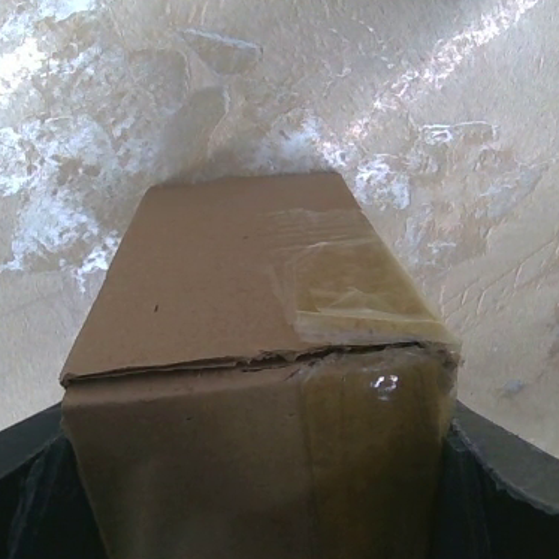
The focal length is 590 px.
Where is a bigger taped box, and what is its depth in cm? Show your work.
Position in the image: (259, 378)
Edges: (65, 399), (450, 399)
Span in the image = 450 - 65 = 385 px
Real span ~ 5.9 cm
Distance = focal length * real span / span in the image = 590 * 5.9 / 385 = 9.0 cm
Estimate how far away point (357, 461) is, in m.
0.094
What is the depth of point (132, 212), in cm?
18.0
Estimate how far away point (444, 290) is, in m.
0.209
